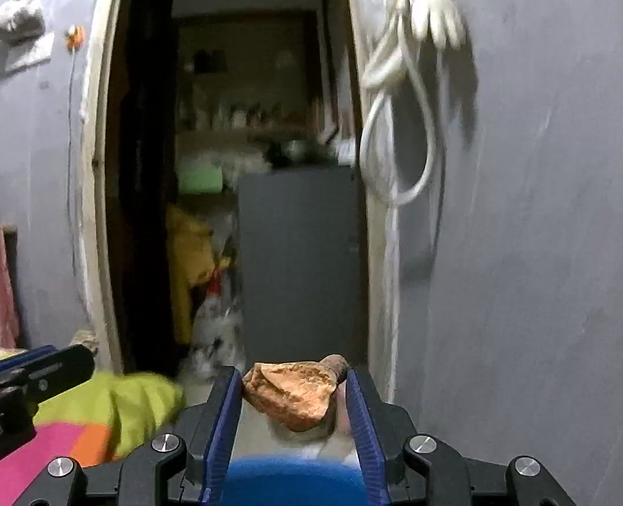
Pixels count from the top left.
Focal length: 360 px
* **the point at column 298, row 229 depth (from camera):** 118.4 centimeters
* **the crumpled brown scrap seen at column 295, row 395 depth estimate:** 10.9 centimeters
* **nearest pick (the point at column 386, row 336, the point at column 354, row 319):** the point at column 386, row 336
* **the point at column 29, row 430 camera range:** 7.5 centimeters
